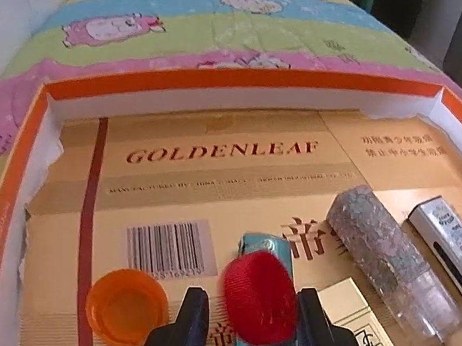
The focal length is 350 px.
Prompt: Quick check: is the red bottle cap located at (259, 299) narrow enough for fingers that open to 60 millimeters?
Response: Yes

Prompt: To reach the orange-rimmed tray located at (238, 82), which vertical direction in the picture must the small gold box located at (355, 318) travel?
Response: Up

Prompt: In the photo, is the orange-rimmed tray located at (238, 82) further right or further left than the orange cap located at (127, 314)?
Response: Right

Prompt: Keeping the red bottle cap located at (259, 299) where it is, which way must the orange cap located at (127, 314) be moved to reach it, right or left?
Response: Right

